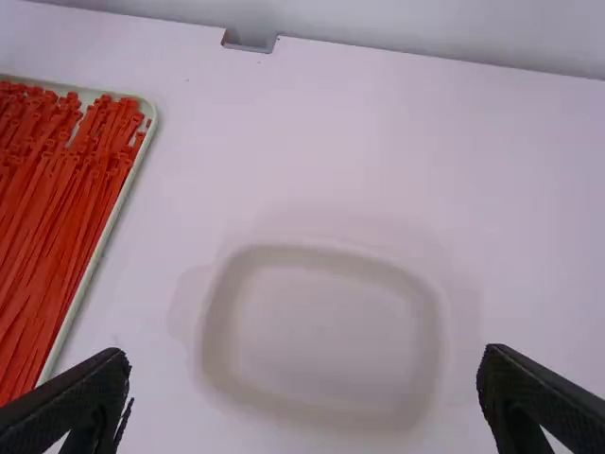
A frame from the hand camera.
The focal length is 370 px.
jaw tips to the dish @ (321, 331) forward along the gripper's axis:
17.8 cm
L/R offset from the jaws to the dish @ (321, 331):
right 1.4 cm
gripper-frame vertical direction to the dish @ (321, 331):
down
